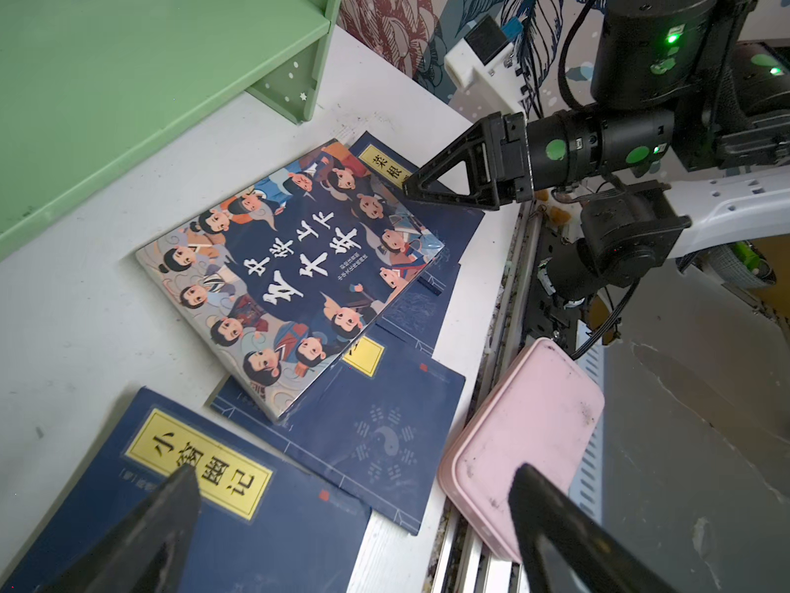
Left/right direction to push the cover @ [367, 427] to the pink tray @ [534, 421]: right.
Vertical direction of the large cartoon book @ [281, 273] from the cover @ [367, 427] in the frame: up
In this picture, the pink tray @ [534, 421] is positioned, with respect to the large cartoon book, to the right.
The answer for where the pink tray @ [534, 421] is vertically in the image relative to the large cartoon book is down.
